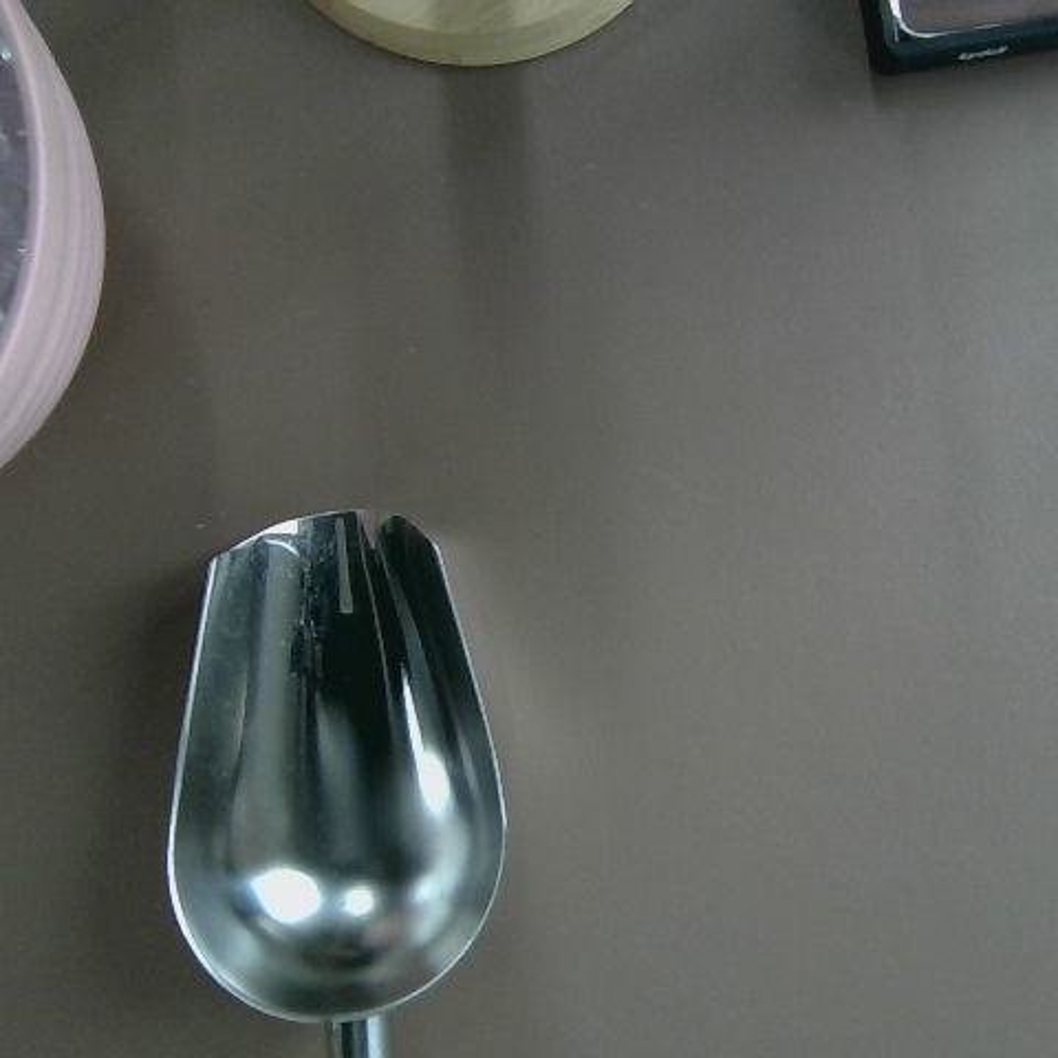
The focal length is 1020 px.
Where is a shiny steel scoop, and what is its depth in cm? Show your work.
Location: (340, 799)
Endpoints: (179, 764), (501, 800)
Apparent size = sqrt((501 - 179)**2 + (800 - 764)**2) = 324 px
Physical size ~ 9.6 cm
Depth = focal length * physical size / apparent size = 1020 * 9.6 / 324 = 30.2 cm
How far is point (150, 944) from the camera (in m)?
0.331
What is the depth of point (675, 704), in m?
0.339
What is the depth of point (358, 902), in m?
0.316
